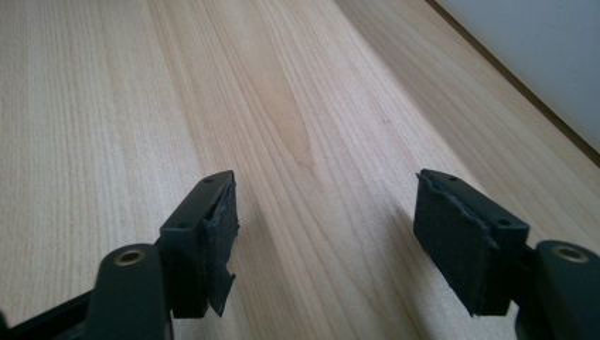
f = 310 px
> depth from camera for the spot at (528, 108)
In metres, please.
0.130 m
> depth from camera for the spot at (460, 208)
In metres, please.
0.070 m
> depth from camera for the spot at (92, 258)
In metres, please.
0.102 m
